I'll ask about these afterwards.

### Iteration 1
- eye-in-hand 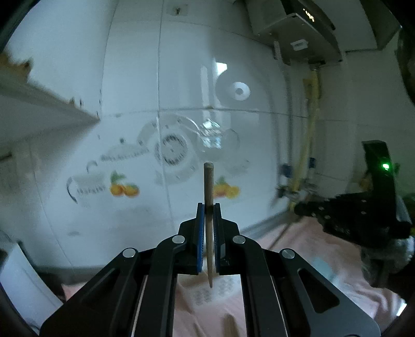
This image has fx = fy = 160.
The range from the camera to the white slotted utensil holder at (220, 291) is 0.294 m.
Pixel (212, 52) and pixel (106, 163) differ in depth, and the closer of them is pixel (106, 163).
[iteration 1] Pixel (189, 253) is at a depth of 0.071 m.
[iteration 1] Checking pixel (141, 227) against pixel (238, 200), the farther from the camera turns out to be pixel (238, 200).

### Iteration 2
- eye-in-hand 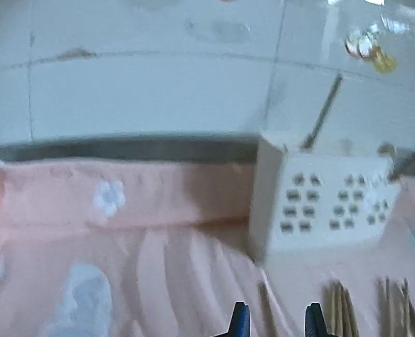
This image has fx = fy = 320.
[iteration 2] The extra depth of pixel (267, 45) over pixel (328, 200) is 0.073 m.
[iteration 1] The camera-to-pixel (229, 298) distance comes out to 0.319 m.
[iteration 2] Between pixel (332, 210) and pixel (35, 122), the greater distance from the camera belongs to pixel (35, 122).
